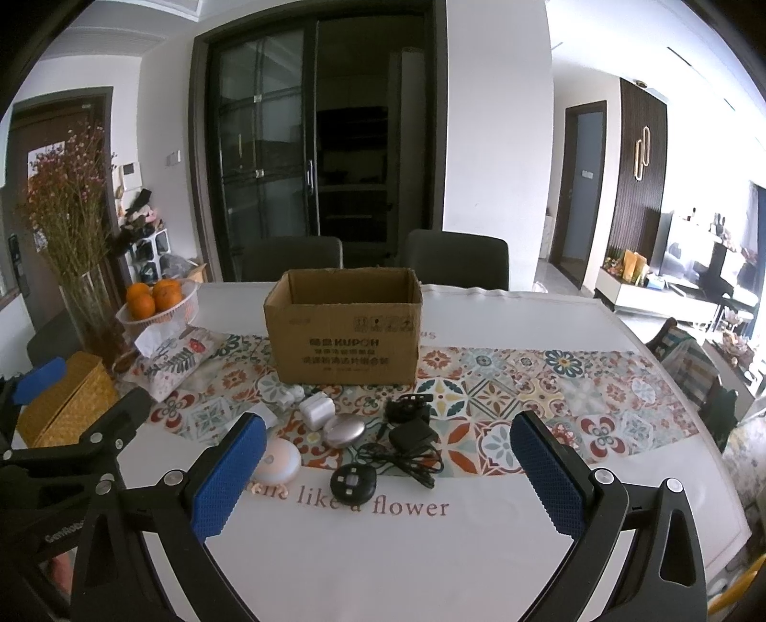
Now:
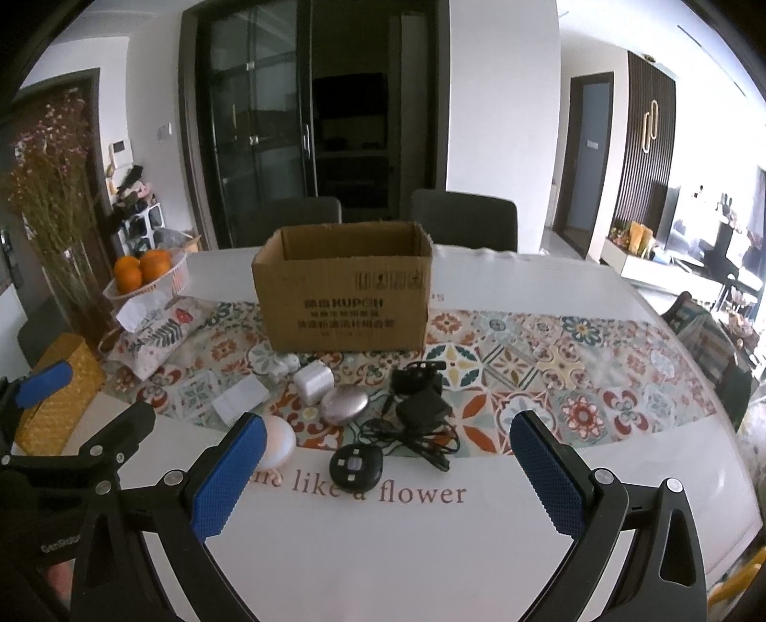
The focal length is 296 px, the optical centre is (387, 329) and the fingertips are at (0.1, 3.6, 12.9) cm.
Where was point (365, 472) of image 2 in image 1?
[360, 488]
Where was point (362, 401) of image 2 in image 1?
[359, 427]
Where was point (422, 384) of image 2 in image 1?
[412, 415]
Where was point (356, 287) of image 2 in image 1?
[355, 329]
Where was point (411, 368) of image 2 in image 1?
[402, 400]
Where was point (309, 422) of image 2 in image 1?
[312, 445]
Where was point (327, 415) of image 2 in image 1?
[328, 439]
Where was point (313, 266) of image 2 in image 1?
[317, 310]
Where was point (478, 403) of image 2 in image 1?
[462, 430]
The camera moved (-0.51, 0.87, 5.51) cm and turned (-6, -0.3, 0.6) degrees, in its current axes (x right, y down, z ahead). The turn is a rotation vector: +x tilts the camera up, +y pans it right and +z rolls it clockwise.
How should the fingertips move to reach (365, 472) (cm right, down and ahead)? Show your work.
Match in image 1: (360, 488)
Lens distortion: too large to triangulate
Depth by eye: about 26.5 cm
Right of the camera: about -2.2 cm
Down from the camera: about 14.1 cm
From the fingertips = (right, down, depth) - fingertips = (-2.2, 14.1, 26.5) - (0.1, 3.6, 12.9) = (-2.3, 10.5, 13.6) cm
Would the fingertips close on that exact spot? no
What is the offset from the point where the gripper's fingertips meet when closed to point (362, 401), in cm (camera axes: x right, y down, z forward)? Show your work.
Match in image 1: (359, 427)
Lens distortion: small
With the camera's turn undone = (359, 427) rotated by (6, 0.3, -0.6) degrees = (362, 394)
Shift in y = 394 - 401 = -7 px, too small to triangulate
Depth by eye: about 33.8 cm
Right of the camera: about -2.9 cm
Down from the camera: about 8.4 cm
From the fingertips = (right, down, depth) - fingertips = (-2.9, 8.4, 33.8) - (0.1, 3.6, 12.9) = (-3.0, 4.8, 20.9) cm
Would the fingertips close on that exact spot? no
